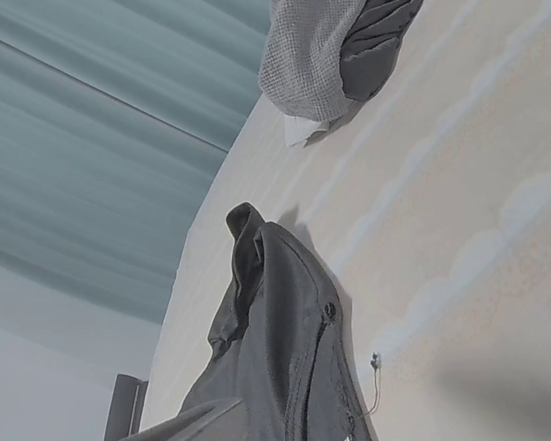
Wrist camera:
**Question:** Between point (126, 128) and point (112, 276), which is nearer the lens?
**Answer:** Point (126, 128)

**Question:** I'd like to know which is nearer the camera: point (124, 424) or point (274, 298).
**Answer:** Point (274, 298)

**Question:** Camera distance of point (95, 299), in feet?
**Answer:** Around 8.3ft

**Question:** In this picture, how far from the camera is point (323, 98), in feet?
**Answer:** Around 0.9ft

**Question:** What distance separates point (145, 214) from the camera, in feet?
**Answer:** Around 6.7ft

